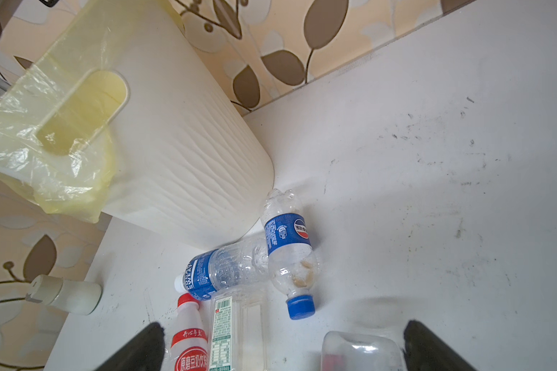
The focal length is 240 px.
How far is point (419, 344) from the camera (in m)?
0.086
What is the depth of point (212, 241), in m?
0.392
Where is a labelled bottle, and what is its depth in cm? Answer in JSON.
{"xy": [234, 264], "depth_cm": 31.3}
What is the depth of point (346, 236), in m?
0.318
